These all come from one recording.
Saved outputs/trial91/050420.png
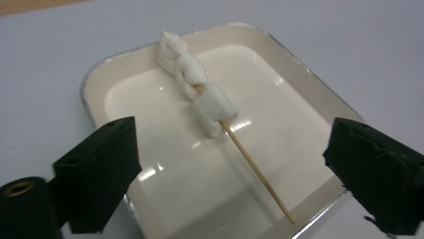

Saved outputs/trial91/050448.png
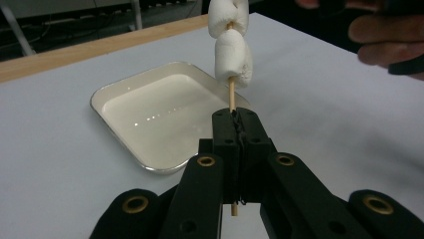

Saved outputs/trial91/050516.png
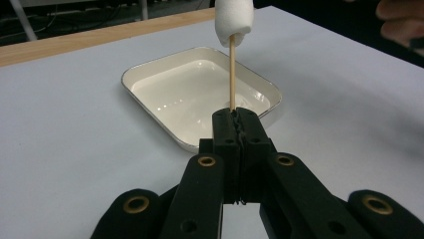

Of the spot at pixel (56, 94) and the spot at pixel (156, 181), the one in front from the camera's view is the spot at pixel (156, 181).
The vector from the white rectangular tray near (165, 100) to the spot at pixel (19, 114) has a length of 6 inches.
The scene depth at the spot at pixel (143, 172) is 7 inches.
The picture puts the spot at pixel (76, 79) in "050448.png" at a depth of 12 inches.
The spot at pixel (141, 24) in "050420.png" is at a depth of 8 inches.
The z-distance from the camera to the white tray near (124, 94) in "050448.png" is 11 inches.
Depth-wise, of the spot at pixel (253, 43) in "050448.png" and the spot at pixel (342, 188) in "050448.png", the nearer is the spot at pixel (342, 188) in "050448.png".
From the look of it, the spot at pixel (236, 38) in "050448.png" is 6 inches from the camera.
